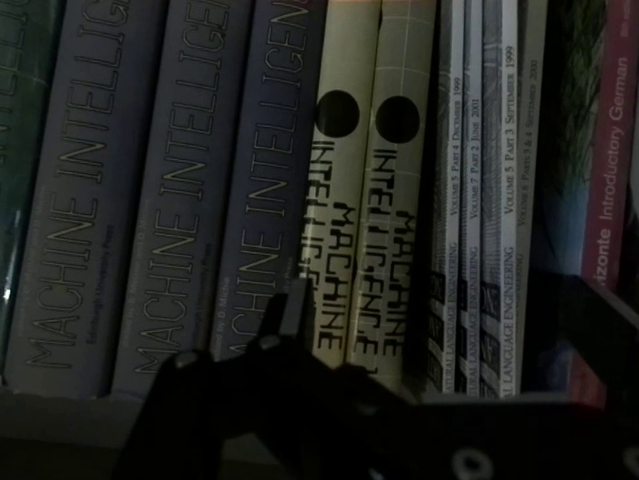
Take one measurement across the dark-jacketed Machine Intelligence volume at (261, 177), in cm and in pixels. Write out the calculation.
Real size: about 3.6 cm
Edges: (233, 174), (306, 184)
Apparent size = sqrt((306 - 233)^2 + (184 - 174)^2) = 74 px
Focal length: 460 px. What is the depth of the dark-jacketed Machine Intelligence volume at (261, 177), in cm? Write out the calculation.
Distance from the camera = focal length * real size / apparent size = 460 * 3.6 / 74 = 22.4 cm
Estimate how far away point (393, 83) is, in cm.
22.8
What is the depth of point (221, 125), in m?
0.220
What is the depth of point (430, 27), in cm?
23.0
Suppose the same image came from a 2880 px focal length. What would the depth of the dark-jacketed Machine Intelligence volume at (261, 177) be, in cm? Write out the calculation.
Distance from the camera = focal length * real size / apparent size = 2880 * 3.6 / 74 = 140.1 cm
